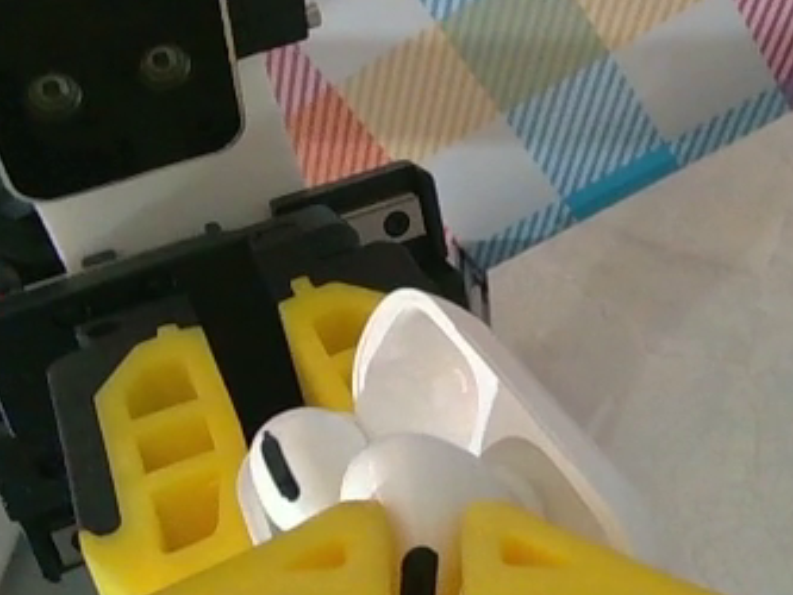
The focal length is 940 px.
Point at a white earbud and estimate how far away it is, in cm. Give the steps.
Location: (306, 451)
Edge pixels: (256, 489), (358, 428)
Apparent size = √((358 - 256)² + (489 - 428)²) = 119 px
True size ≈ 1.4 cm
Depth = focal length · true size / apparent size = 940 · 1.4 / 119 = 11.1 cm
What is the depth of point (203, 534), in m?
0.13
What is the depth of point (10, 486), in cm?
17.4
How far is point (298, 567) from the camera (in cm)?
7.8
